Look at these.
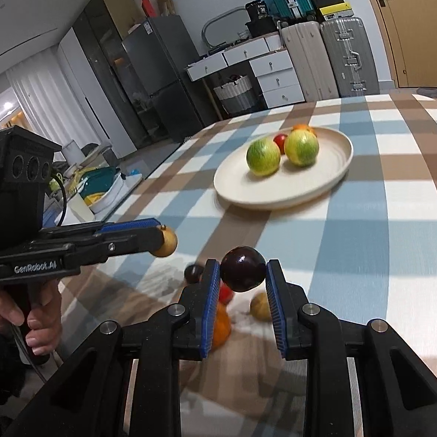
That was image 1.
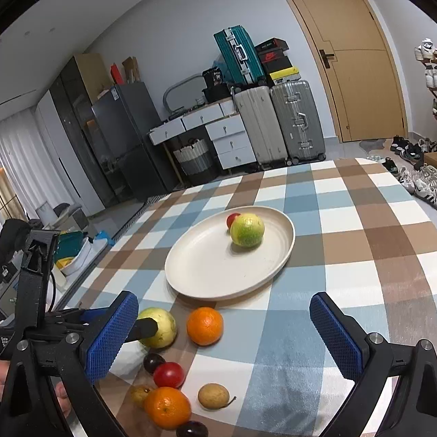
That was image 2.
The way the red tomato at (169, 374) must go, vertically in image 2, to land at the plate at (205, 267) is up.
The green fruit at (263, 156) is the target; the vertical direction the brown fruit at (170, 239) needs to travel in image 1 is up.
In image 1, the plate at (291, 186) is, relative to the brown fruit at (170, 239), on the right.
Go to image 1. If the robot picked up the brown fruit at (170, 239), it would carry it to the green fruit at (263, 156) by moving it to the right in the frame.
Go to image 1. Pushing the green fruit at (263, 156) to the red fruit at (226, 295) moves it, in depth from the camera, closer
